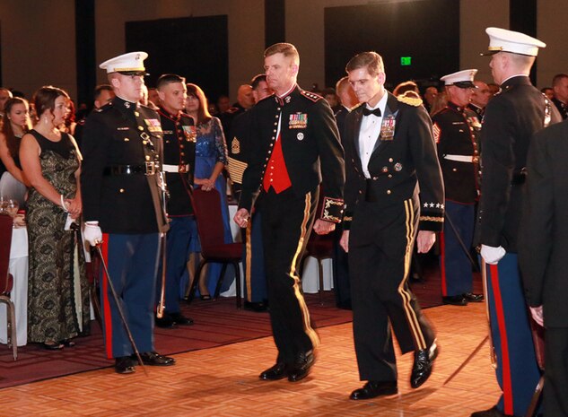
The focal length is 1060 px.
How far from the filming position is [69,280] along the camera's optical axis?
6.73 metres

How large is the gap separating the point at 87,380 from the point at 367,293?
161cm

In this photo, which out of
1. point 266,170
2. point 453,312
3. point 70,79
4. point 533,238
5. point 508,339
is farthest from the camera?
point 70,79

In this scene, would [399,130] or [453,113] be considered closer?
[399,130]

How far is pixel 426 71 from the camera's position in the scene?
1530 centimetres

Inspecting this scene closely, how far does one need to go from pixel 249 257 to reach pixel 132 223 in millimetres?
2292

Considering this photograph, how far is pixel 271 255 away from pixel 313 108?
0.79 metres

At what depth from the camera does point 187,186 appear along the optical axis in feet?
24.3

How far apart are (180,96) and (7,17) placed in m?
13.2

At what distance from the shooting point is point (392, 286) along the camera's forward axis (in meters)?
5.02

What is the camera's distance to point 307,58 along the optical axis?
1652 cm

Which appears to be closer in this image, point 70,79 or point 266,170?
point 266,170

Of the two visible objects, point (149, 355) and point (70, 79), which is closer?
point (149, 355)

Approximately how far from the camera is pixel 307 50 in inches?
649

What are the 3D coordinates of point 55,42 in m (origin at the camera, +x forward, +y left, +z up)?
(19.16, 4.14, 3.00)

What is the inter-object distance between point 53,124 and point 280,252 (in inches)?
77.1

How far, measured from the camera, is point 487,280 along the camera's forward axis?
4586 mm

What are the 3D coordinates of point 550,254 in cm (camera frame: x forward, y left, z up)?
(346, -87, -15)

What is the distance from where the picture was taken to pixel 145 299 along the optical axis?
5898 mm

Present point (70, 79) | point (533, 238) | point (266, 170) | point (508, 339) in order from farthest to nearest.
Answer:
point (70, 79)
point (266, 170)
point (508, 339)
point (533, 238)

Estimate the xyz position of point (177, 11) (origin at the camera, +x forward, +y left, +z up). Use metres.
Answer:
(17.77, 1.79, 3.31)

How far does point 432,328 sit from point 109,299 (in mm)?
1782

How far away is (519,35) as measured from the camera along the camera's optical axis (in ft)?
14.9
